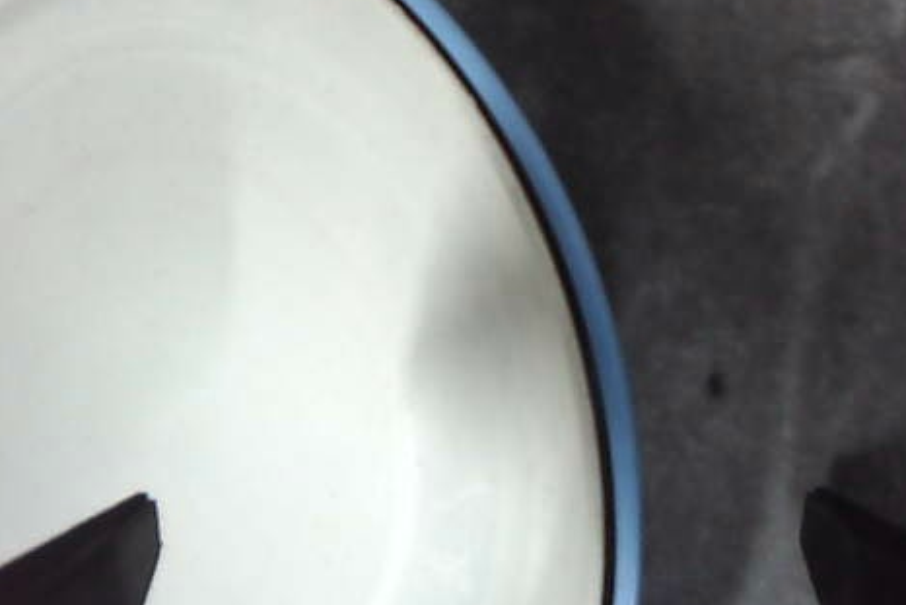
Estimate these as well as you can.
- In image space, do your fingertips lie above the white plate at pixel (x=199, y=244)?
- No
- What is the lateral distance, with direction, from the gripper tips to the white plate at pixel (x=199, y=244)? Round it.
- Left: 0.06 m
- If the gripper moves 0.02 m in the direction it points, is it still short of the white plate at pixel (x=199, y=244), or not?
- Yes
